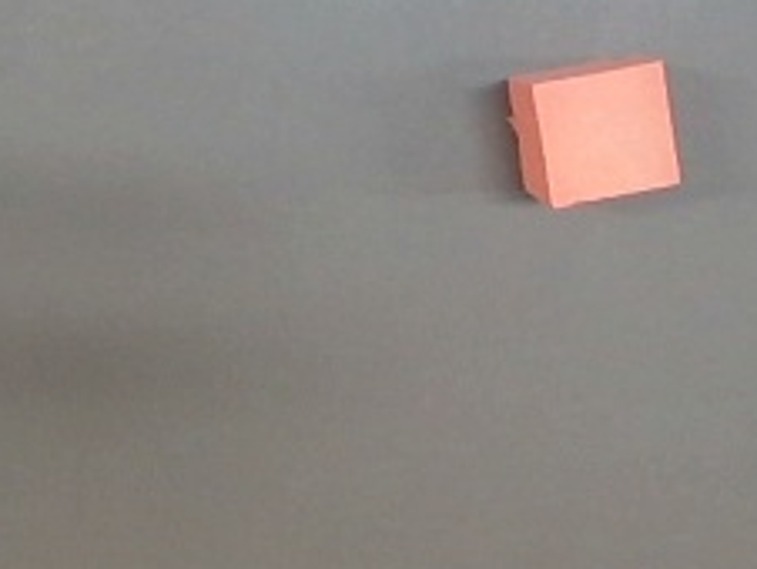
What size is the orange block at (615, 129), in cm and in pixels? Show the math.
Real size ≈ 7.7 cm
Edges: (512, 147), (674, 120)
Size in the image = √((674 - 512)² + (147 - 120)²) = 164 px
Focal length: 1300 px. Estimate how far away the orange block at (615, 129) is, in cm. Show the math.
Depth = focal length · real size / size in the image = 1300 · 7.7 / 164 = 61.0 cm
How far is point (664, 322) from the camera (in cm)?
66.9
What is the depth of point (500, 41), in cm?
65.2
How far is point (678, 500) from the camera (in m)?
0.679
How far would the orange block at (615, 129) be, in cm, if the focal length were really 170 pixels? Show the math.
Depth = focal length · real size / size in the image = 170 · 7.7 / 164 = 8.0 cm
